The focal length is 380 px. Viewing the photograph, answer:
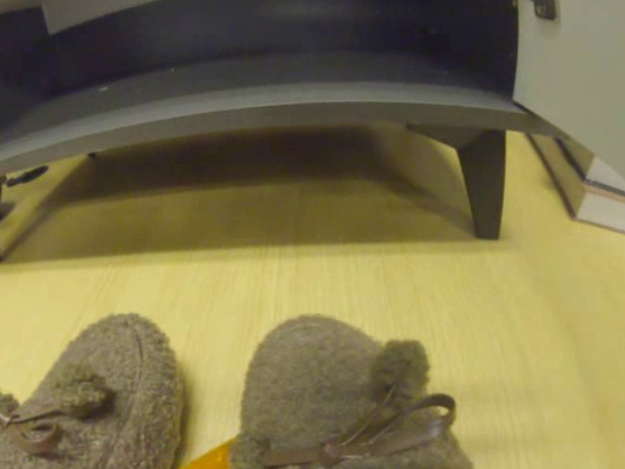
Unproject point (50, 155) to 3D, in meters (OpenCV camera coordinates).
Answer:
(-0.162, -0.066, 0.191)

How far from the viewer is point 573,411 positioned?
6.31 inches

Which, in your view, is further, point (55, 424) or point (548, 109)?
point (548, 109)

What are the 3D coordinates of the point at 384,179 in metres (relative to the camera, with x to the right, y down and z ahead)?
(0.070, -0.061, 0.353)

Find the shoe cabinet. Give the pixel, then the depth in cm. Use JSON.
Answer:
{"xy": [219, 99], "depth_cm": 20.9}

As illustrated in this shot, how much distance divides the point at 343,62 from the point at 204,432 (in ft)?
1.087

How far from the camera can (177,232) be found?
296mm

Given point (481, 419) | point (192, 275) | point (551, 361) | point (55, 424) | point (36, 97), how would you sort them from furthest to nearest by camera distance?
point (36, 97)
point (192, 275)
point (551, 361)
point (481, 419)
point (55, 424)

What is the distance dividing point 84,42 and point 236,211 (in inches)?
14.15

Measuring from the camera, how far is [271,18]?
1.234 ft

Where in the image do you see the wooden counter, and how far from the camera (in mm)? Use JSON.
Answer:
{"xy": [567, 354], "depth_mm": 194}

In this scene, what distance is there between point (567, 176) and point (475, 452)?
336 millimetres

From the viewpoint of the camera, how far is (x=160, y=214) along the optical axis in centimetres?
31.9

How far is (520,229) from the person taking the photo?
0.295 meters

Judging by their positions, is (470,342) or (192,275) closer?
(470,342)

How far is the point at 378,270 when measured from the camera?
0.837ft

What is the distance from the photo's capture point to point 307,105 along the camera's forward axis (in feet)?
0.623

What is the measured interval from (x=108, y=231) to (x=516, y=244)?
0.356 metres

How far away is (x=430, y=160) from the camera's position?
388 mm
